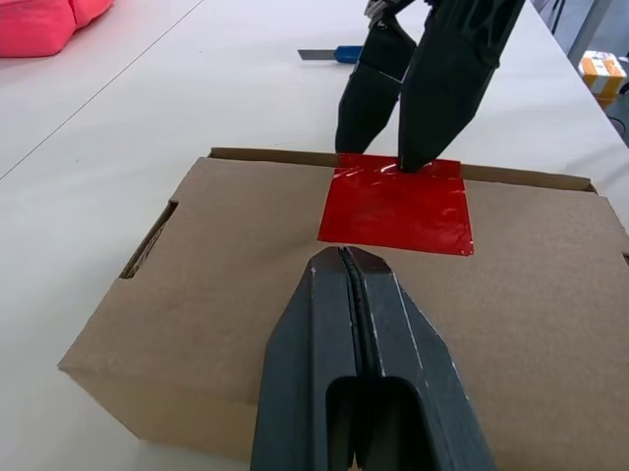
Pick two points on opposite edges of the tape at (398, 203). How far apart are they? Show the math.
True size ≈ 4.6 cm
Opposite edges: (328, 197), (467, 209)
Apparent size = √((467 − 328)² + (209 − 197)²) = 140 px
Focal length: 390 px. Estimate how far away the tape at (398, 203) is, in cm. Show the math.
Distance = focal length × true size ÷ apparent size = 390 × 4.6 ÷ 140 = 12.8 cm
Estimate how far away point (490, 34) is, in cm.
11.5
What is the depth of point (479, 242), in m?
0.114
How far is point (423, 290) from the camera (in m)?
0.103
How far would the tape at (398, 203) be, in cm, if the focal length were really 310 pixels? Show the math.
Distance = focal length × true size ÷ apparent size = 310 × 4.6 ÷ 140 = 10.2 cm
